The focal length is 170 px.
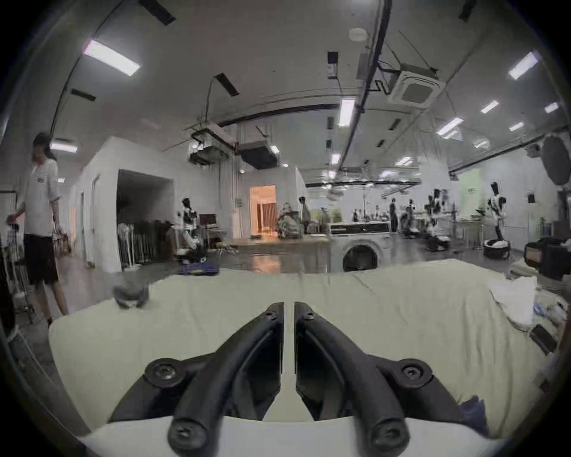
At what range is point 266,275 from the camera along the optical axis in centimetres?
100.6

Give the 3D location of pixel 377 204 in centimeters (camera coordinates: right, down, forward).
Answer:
(420.1, -111.5, 699.4)

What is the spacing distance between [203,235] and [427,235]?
22.198 ft

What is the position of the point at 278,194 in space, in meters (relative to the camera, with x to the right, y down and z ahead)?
(-0.292, -1.384, 6.706)

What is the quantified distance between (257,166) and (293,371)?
22.478 ft

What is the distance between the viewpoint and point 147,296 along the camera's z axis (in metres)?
0.495

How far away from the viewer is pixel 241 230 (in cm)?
684.2

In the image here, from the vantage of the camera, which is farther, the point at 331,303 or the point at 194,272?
the point at 194,272

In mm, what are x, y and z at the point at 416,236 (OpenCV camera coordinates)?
(4931, 306, 5166)

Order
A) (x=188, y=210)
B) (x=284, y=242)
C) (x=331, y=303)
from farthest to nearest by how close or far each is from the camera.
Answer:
(x=188, y=210) > (x=284, y=242) > (x=331, y=303)

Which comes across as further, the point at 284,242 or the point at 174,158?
the point at 174,158

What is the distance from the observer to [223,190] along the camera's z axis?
621.2 centimetres

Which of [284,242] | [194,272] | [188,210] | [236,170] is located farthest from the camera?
[236,170]

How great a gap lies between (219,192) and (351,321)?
6.638 meters

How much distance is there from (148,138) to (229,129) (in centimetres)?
317.8

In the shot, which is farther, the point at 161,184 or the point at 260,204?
the point at 260,204

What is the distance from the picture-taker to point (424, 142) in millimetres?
4701

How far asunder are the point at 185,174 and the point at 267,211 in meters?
3.550

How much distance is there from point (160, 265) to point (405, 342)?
4601mm

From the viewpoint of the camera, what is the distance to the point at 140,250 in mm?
3405

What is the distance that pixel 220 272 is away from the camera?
3.448 feet

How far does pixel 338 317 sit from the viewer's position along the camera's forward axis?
1.650ft

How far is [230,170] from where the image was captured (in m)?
6.151
